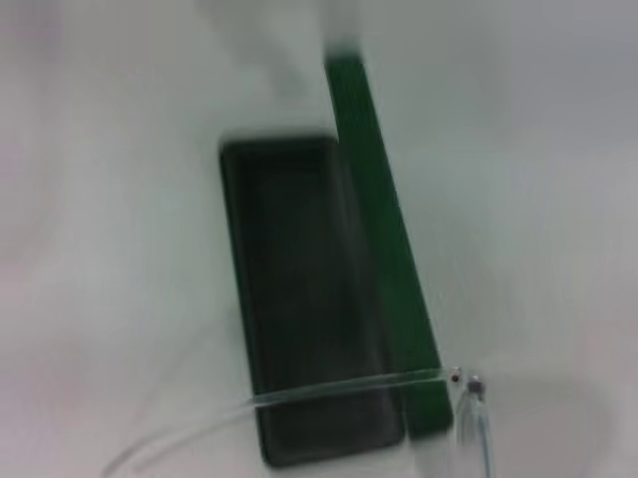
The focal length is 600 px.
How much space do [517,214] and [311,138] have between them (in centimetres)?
12.7

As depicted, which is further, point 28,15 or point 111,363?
point 28,15

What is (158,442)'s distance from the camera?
0.266 m

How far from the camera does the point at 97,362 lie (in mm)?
274

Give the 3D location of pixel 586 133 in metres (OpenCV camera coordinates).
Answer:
(0.163, -0.067, 0.381)

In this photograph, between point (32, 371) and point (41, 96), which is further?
point (41, 96)

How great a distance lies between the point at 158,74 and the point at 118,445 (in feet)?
0.634

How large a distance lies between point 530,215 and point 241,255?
169 mm

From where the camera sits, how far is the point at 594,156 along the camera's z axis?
1.232 ft

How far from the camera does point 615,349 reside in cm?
33.2

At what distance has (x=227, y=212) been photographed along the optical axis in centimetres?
31.4

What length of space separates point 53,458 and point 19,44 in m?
0.212

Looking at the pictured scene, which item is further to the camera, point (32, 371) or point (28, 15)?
point (28, 15)

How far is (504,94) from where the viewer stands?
14.89 inches

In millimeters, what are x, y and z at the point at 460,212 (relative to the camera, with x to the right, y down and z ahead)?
(76, -16, 342)

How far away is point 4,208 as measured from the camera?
29.1 cm

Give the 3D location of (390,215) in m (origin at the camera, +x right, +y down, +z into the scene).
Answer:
(0.027, -0.011, 0.255)

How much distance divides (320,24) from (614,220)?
21.1cm

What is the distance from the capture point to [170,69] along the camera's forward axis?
33.6 centimetres

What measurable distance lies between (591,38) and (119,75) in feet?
0.998

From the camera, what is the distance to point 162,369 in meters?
0.279
